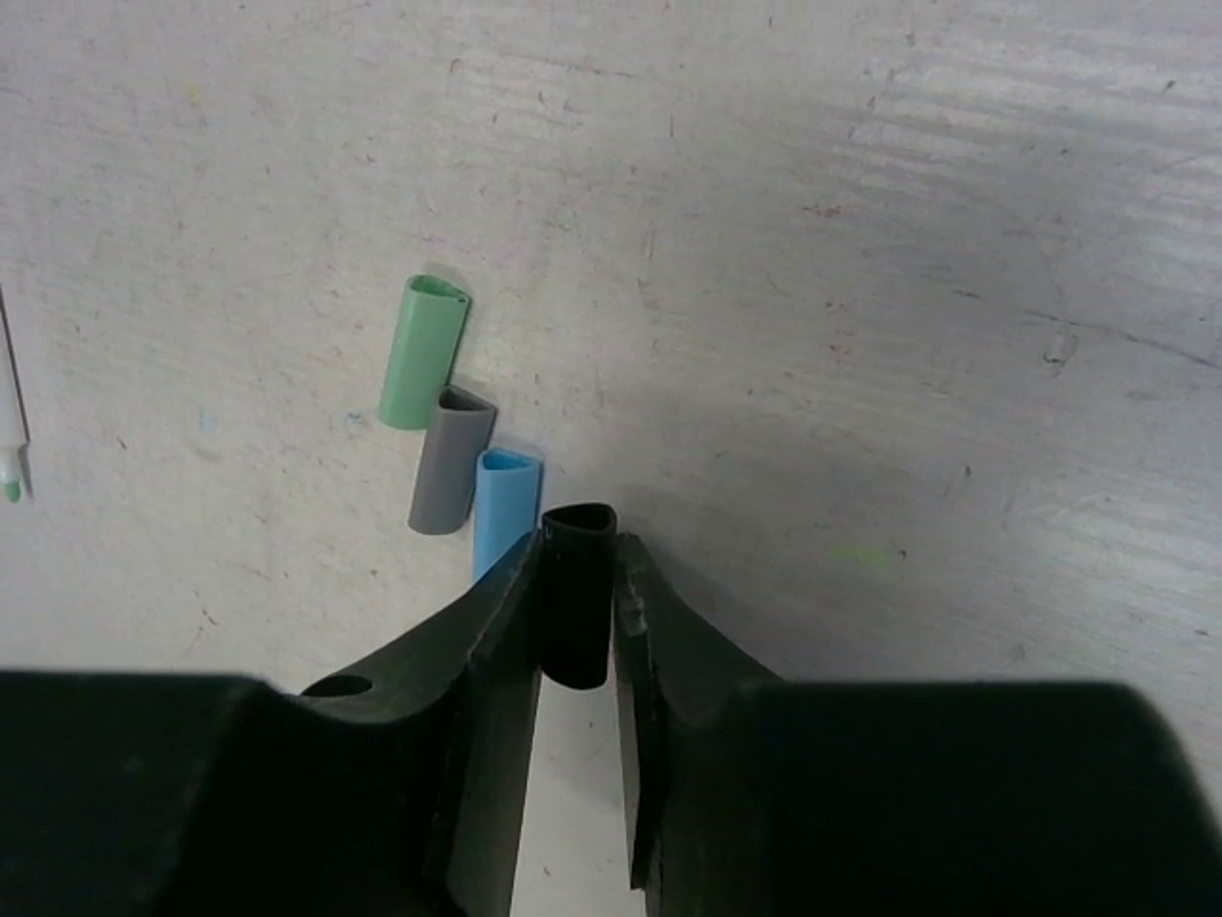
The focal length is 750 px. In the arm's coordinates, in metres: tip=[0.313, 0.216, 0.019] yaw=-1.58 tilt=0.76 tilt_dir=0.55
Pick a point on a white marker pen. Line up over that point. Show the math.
White marker pen: pixel (14, 440)
Going straight down, the gripper lands at: (579, 552)
Offset right in the picture: about -0.206 m
Offset up in the picture: about 0.000 m
Picture right, in the arm's axes = (cos(yaw), sin(yaw)) = (cos(-1.58), sin(-1.58)) = (-0.009, -1.000)
Picture up, in the arm's axes = (-sin(yaw), cos(yaw)) = (1.000, -0.009)
Move = offset right * picture right + offset up * picture up = -0.206 * (-0.009, -1.000) + 0.000 * (1.000, -0.009) = (0.002, 0.206) m
Target = tip + move = (0.313, 0.216) + (0.002, 0.206) = (0.315, 0.422) m
Length of the move = sqrt(0.002^2 + 0.206^2) = 0.206 m
Already lined up (within 0.02 m)? 0.206 >= 0.02, so no
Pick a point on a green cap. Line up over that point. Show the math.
Green cap: pixel (430, 314)
Going straight down, the gripper lands at: (579, 552)
Offset right in the picture: about -0.029 m
Offset up in the picture: about 0.046 m
Picture right, in the arm's axes = (cos(yaw), sin(yaw)) = (cos(-1.58), sin(-1.58)) = (-0.009, -1.000)
Picture up, in the arm's axes = (-sin(yaw), cos(yaw)) = (1.000, -0.009)
Move = offset right * picture right + offset up * picture up = -0.029 * (-0.009, -1.000) + 0.046 * (1.000, -0.009) = (0.046, 0.029) m
Target = tip + move = (0.313, 0.216) + (0.046, 0.029) = (0.359, 0.245) m
Length of the move = sqrt(0.046^2 + 0.029^2) = 0.054 m
Already lined up (within 0.02 m)? 0.054 >= 0.02, so no
